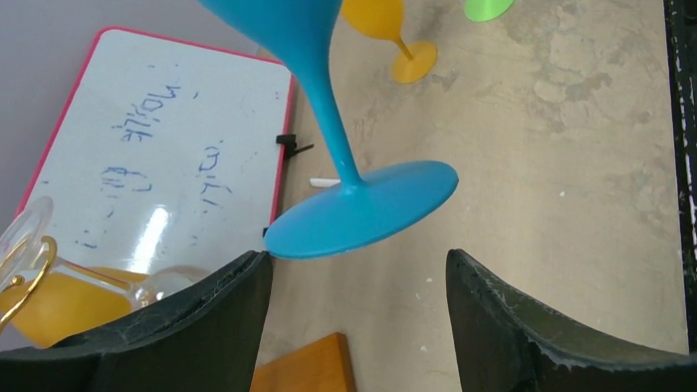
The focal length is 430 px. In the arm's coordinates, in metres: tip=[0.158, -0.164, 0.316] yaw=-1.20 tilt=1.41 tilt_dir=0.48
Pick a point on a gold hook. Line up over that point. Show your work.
Gold hook: pixel (49, 240)
Spot straight below the gripper: (357, 262)
Error right in the picture: about -0.198 m
Error up in the picture: about 0.045 m
Picture right, in the arm's axes = (cos(yaw), sin(yaw)) = (cos(-1.20), sin(-1.20)) = (0.362, -0.932)
Picture up, in the arm's axes = (-sin(yaw), cos(yaw)) = (0.932, 0.362)
Move = error right * picture right + error up * picture up = -0.198 * (0.362, -0.932) + 0.045 * (0.932, 0.362) = (-0.030, 0.201) m
Goal = tip + move = (0.158, -0.164) + (-0.030, 0.201) = (0.128, 0.037) m
Length of the move = sqrt((-0.030)^2 + 0.201^2) = 0.203 m
Lined up already (within 0.02 m)? 0.203 >= 0.02, so no
